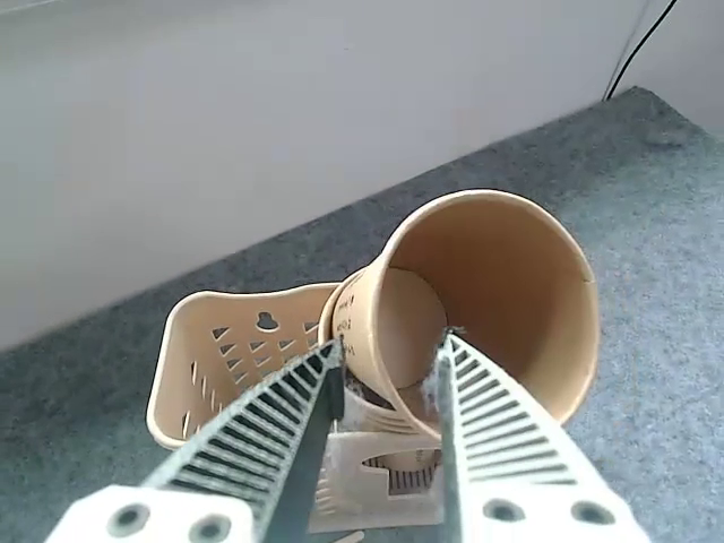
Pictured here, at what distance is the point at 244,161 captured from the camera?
16.35 inches

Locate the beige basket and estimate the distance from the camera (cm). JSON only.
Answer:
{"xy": [216, 352], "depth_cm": 27.2}

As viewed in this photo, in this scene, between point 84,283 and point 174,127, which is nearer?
point 174,127

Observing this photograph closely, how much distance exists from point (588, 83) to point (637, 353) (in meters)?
0.335

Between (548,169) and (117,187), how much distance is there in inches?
16.17

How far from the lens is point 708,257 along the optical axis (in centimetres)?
45.7

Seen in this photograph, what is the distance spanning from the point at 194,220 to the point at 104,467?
0.645 feet

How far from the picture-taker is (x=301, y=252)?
1.553 feet

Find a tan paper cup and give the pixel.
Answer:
(498,307)

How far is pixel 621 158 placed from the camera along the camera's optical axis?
54.6cm

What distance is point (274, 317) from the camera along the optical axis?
0.257m

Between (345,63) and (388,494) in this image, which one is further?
(345,63)

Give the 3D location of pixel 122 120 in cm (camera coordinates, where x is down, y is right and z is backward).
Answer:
(-10.1, -16.0, -34.4)

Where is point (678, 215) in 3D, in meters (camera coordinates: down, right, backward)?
(-0.053, 0.302, -0.490)

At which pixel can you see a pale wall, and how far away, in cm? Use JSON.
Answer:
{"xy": [227, 136], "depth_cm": 39.2}

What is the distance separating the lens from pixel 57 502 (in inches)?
13.31

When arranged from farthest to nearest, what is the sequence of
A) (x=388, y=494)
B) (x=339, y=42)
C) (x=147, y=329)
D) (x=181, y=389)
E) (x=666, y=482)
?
(x=147, y=329), (x=339, y=42), (x=666, y=482), (x=388, y=494), (x=181, y=389)

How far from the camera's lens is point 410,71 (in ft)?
1.443

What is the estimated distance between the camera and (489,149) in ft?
1.840

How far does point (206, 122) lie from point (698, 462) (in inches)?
16.31
